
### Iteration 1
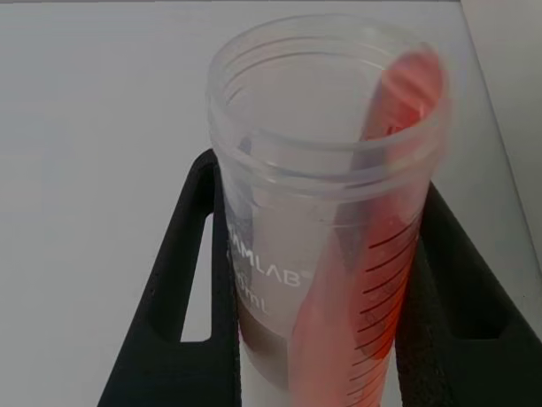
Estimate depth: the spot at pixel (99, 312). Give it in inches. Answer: 11.8 in
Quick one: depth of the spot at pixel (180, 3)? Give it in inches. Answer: 14.3 in
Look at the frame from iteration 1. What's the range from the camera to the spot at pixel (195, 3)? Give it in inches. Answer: 14.4 in
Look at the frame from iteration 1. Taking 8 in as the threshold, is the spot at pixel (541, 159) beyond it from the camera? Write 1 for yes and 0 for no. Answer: 1

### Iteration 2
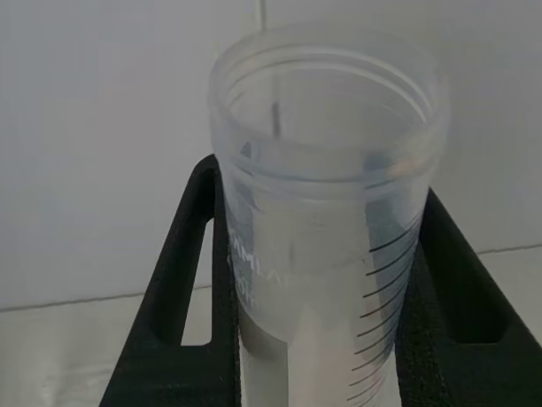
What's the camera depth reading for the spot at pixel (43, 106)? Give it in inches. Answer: 13.8 in
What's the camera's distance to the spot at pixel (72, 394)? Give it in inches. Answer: 18.7 in
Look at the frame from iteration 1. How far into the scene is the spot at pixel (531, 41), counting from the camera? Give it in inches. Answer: 13.9 in
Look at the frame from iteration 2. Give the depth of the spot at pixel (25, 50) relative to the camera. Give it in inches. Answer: 12.6 in
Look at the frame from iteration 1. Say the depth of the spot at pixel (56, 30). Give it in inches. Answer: 13.4 in
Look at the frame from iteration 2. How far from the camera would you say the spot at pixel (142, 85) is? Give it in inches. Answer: 13.6 in
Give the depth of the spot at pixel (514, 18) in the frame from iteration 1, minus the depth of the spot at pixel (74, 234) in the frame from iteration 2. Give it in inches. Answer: -3.4 in
